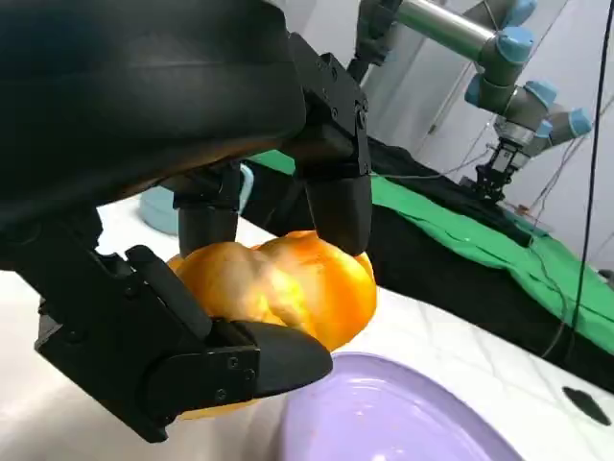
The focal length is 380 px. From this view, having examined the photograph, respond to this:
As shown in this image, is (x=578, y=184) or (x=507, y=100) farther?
(x=578, y=184)

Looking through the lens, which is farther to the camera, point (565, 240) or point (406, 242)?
point (565, 240)

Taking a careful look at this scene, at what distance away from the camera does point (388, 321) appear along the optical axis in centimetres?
42.9

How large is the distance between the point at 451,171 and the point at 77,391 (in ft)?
5.28

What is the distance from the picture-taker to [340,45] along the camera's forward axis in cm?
155.0

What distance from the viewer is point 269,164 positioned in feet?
1.78

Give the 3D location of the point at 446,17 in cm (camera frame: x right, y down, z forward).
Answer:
(31.5, -50.3, 87.5)

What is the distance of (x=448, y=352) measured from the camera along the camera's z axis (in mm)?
426

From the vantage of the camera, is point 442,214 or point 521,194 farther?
point 521,194

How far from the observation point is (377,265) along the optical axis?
52.5 cm

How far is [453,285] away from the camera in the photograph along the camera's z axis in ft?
1.74

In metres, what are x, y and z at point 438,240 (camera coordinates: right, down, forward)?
(0.176, 0.012, 0.525)

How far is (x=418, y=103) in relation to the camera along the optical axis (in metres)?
1.59

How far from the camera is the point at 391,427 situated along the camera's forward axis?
261 mm

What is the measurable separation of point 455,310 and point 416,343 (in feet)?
0.50

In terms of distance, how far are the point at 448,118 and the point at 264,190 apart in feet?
4.17

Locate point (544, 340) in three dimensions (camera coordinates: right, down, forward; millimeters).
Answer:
(332, 156, 535)

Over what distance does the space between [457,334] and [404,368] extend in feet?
0.72

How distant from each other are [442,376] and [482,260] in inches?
8.18

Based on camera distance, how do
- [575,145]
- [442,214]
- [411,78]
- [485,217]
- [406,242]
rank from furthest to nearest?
1. [411,78]
2. [575,145]
3. [485,217]
4. [442,214]
5. [406,242]

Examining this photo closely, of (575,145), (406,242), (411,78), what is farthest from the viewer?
(411,78)

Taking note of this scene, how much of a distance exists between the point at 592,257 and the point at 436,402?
58.96 inches

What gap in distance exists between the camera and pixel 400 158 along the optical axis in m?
0.91
